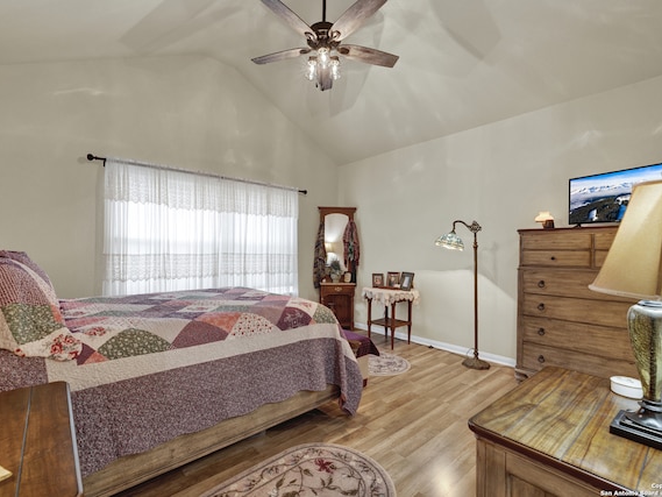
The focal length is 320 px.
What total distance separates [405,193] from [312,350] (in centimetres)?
296

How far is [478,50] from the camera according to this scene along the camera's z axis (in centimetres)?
288

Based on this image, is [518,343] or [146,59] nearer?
[518,343]

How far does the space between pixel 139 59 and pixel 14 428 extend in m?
3.87

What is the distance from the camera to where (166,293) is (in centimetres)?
283

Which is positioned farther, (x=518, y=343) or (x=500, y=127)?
(x=500, y=127)

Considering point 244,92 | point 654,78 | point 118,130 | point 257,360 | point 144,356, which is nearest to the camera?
point 144,356

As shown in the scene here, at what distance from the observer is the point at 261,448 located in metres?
1.95

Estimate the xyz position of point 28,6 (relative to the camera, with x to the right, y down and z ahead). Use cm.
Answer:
(-211, -169, 219)

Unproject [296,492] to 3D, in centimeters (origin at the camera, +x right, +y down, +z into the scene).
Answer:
(-18, 122, 158)

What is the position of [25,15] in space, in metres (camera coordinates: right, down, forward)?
(-2.21, -1.68, 2.27)

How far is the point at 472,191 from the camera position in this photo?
12.3ft

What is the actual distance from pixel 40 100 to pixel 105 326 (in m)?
2.73

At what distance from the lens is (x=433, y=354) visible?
3.79 meters

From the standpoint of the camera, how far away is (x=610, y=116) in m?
2.87

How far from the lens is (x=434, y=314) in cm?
409

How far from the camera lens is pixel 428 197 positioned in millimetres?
4177

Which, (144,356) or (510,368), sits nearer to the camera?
(144,356)

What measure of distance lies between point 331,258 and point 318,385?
2.95 m

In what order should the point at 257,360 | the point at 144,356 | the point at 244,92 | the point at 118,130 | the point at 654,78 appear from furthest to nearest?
the point at 244,92 > the point at 118,130 > the point at 654,78 > the point at 257,360 > the point at 144,356

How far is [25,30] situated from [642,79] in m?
5.03

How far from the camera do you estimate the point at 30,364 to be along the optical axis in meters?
1.23

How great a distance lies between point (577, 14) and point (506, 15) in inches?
19.1
